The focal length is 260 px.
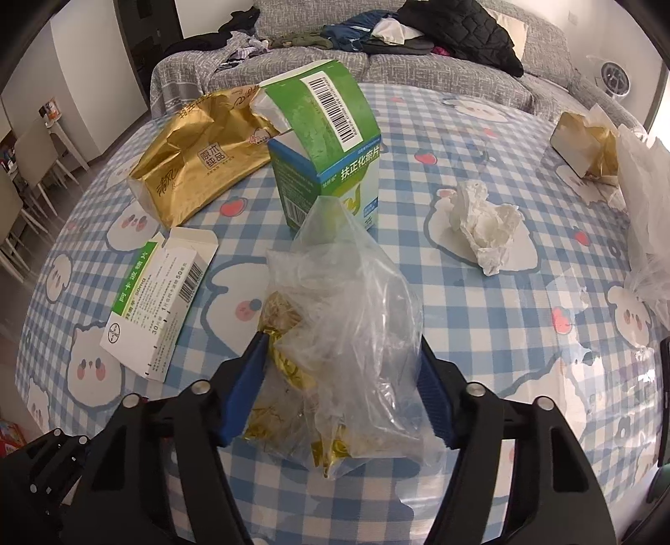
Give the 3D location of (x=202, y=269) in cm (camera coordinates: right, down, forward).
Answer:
(-9.8, -0.3, 16.3)

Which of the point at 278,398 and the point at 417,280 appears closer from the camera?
the point at 278,398

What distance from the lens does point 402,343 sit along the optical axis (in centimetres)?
9.2

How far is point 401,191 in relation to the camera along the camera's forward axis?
203mm

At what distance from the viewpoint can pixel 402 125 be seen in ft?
0.871

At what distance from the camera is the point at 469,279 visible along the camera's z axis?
0.159 meters

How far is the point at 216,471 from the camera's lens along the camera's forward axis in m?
0.042

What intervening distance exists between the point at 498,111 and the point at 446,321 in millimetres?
398

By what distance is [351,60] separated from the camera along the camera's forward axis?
662 mm

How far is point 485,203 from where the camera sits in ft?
0.517

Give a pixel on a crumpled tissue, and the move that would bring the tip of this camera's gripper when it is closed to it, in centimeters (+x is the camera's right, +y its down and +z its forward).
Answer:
(486, 222), offset (9.6, -7.0, 2.3)

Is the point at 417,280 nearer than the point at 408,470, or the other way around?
the point at 408,470

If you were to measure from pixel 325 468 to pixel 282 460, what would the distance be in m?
0.037

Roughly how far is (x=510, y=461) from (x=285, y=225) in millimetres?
223

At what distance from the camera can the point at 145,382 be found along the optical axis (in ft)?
0.418

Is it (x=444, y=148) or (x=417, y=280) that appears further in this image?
(x=444, y=148)

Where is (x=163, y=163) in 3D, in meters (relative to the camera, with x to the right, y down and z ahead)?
(-0.149, -0.092, 0.164)

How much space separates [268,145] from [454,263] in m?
0.140
